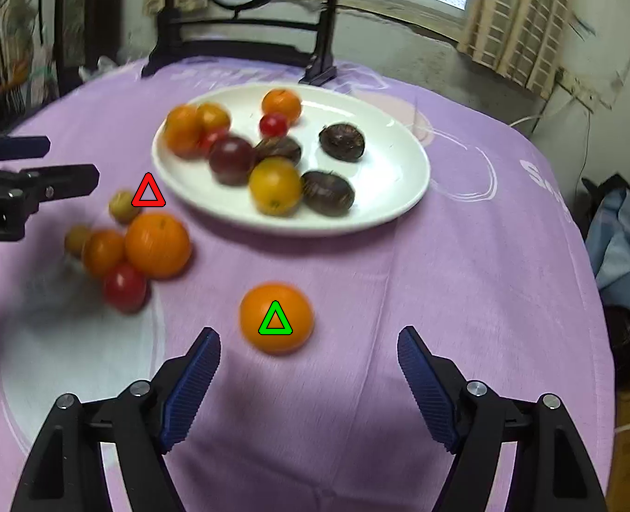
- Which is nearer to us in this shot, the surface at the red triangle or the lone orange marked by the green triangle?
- the lone orange marked by the green triangle
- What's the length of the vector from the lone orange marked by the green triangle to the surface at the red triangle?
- 17.3 cm
